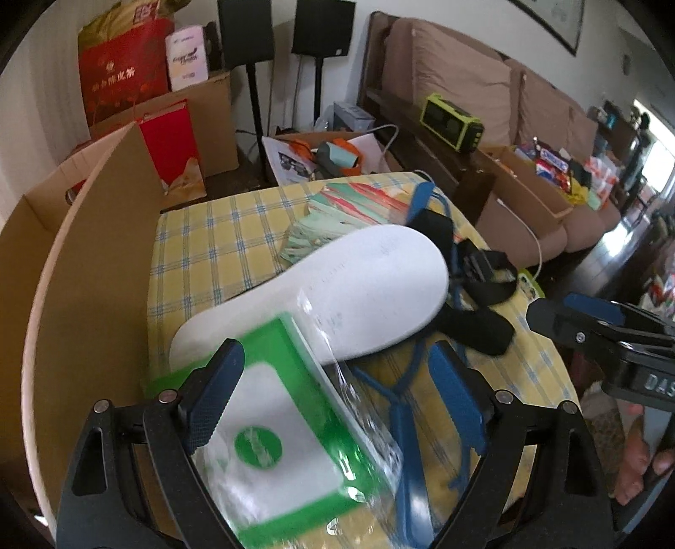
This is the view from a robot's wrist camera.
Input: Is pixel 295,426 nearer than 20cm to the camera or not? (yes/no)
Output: yes
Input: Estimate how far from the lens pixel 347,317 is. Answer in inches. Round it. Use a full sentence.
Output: Pixel 347,317 sits 7in from the camera.
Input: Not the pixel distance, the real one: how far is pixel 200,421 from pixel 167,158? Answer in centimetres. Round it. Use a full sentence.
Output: Pixel 200,421 and pixel 167,158 sit about 58cm from each other.
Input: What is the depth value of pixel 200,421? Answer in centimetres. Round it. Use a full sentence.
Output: The distance from the camera to pixel 200,421 is 6cm.
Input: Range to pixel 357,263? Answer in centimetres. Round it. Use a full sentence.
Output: From the lens, pixel 357,263 is about 19cm away.
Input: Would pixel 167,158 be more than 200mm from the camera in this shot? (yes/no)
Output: yes
